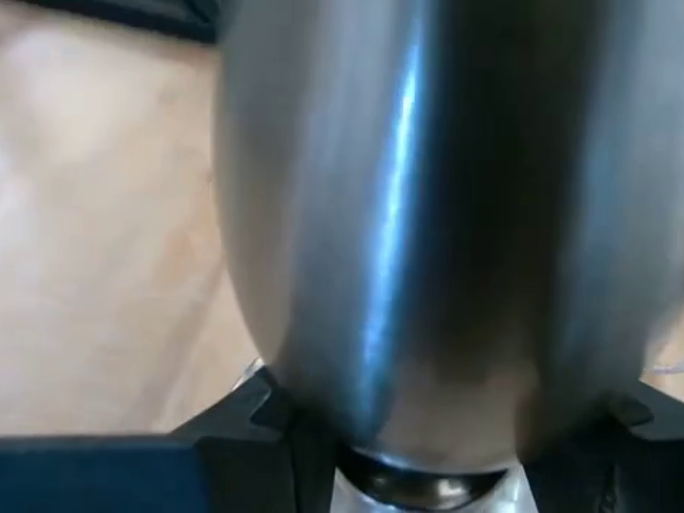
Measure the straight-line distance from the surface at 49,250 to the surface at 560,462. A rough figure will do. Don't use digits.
Nine inches
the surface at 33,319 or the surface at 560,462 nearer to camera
The surface at 560,462
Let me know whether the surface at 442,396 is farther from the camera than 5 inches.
Nope
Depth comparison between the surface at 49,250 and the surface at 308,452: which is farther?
The surface at 49,250
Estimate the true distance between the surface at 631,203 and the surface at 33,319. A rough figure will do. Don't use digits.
Nine inches
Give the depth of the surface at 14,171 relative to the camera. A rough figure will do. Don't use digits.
Ten inches
